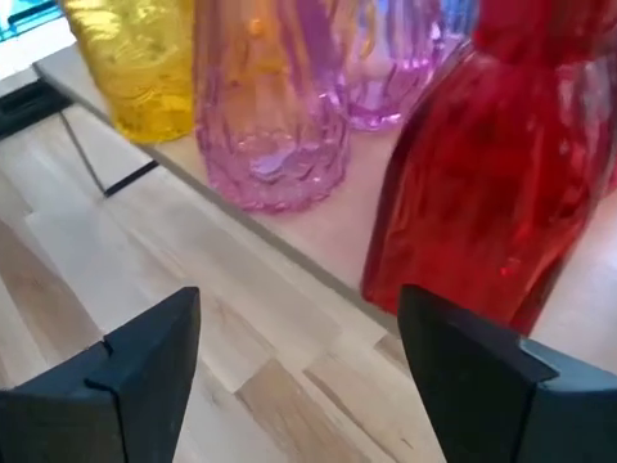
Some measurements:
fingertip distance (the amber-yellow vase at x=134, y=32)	0.165 m.
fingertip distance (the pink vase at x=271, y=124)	0.076 m.
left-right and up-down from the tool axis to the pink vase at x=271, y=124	Left by 0.007 m and up by 0.039 m.
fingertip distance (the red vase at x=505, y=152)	0.058 m.
